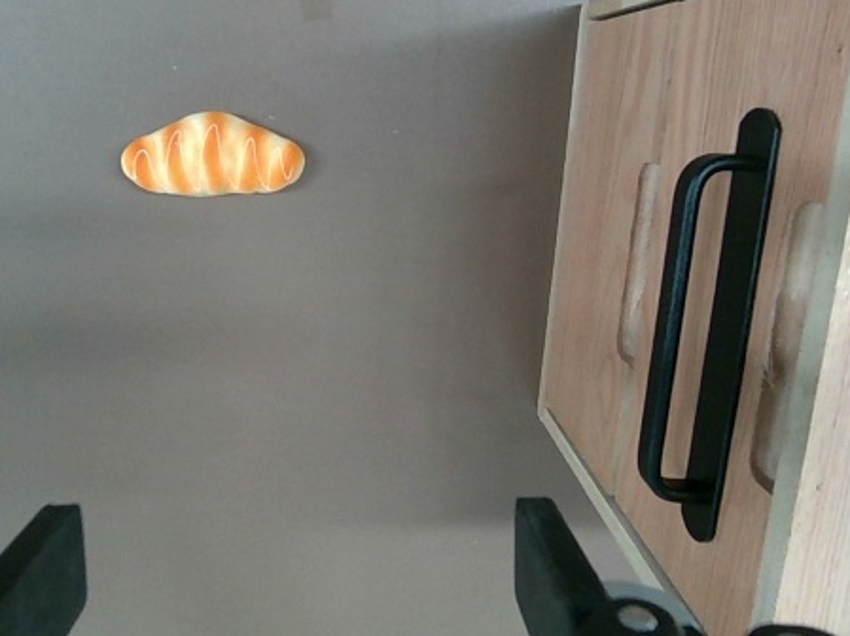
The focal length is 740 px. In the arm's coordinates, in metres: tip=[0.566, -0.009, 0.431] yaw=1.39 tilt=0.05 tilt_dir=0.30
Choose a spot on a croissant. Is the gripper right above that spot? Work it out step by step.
Croissant: pixel (212, 154)
Spot straight below the gripper: (318, 195)
Offset right in the picture ~ -0.076 m
Offset up in the picture ~ 0.037 m
Picture right, in the arm's axes = (cos(yaw), sin(yaw)) = (cos(1.39), sin(1.39)) = (0.180, 0.984)
Picture up, in the arm's axes = (-sin(yaw), cos(yaw)) = (-0.984, 0.180)
Move = offset right * picture right + offset up * picture up = -0.076 * (0.180, 0.984) + 0.037 * (-0.984, 0.180) = (-0.050, -0.068) m
Target = tip + move = (0.566, -0.009) + (-0.050, -0.068) = (0.516, -0.077) m
Length of the move = sqrt((-0.050)**2 + (-0.068)**2) = 0.084 m
Lined up (within 0.02 m)? 0.084 >= 0.02, so no
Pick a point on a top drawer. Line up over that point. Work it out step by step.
Top drawer: pixel (828, 158)
Spot straight below the gripper: (318, 195)
Offset right in the picture ~ 0.198 m
Offset up in the picture ~ 0.058 m
Picture right, in the arm's axes = (cos(yaw), sin(yaw)) = (cos(1.39), sin(1.39)) = (0.180, 0.984)
Picture up, in the arm's axes = (-sin(yaw), cos(yaw)) = (-0.984, 0.180)
Move = offset right * picture right + offset up * picture up = 0.198 * (0.180, 0.984) + 0.058 * (-0.984, 0.180) = (-0.021, 0.205) m
Target = tip + move = (0.566, -0.009) + (-0.021, 0.205) = (0.545, 0.196) m
Length of the move = sqrt((-0.021)**2 + 0.205**2) = 0.206 m
Lined up to begin with (within 0.02 m)? 0.206 >= 0.02, so no
